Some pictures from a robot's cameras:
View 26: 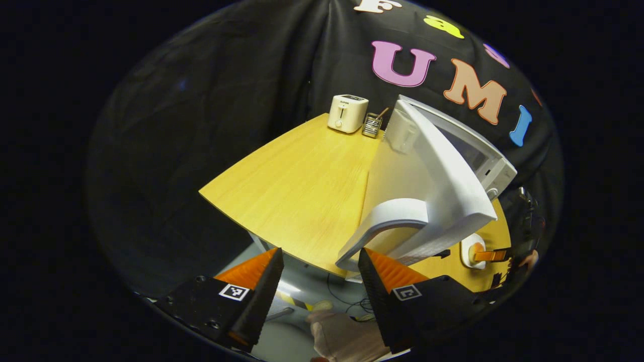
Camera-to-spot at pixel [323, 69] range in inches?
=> Close to 26.6 inches.
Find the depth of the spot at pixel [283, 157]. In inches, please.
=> Depth: 17.9 inches.
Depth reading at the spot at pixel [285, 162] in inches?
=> It's 17.2 inches away.
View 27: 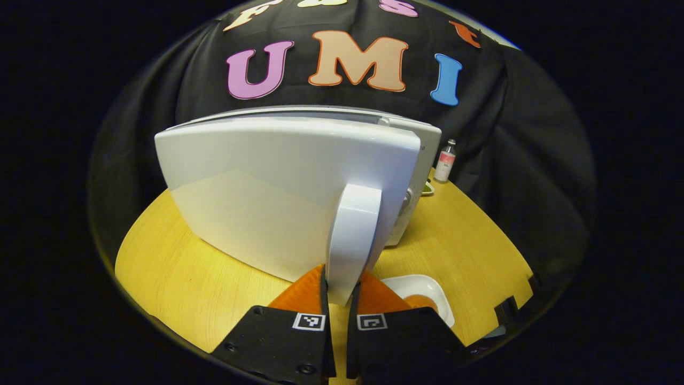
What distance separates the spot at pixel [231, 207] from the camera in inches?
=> Around 5.1 inches.
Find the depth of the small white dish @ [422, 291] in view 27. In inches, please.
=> 8.4 inches.
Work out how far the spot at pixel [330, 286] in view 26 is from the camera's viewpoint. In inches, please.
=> About 34.5 inches from the camera.
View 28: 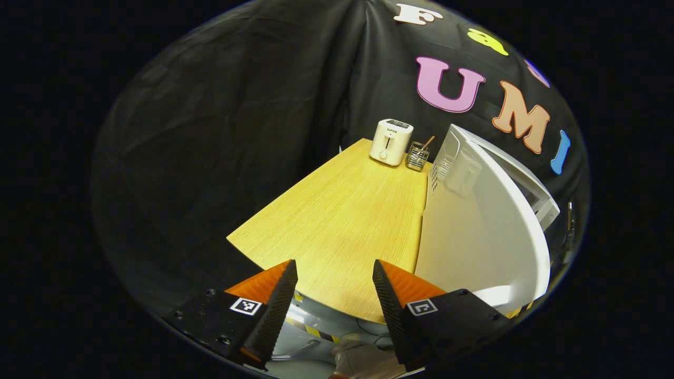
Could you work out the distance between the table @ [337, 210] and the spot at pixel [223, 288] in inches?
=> 27.1 inches or so.
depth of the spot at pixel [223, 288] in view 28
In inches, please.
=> I'd estimate 20.2 inches.
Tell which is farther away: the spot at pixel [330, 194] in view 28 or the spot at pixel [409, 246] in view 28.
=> I'd go with the spot at pixel [330, 194] in view 28.
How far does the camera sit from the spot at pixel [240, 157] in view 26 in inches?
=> Looks like 23.0 inches.
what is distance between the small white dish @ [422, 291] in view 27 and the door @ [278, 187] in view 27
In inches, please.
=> Somewhere around 10.8 inches.
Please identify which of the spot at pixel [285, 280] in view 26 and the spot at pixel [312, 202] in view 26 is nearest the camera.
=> the spot at pixel [312, 202] in view 26
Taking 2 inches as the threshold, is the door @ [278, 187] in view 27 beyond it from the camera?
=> yes
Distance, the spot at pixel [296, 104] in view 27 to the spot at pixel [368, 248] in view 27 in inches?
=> Somewhere around 24.8 inches.
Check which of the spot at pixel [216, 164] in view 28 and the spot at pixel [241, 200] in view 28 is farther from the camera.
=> That would be the spot at pixel [241, 200] in view 28.
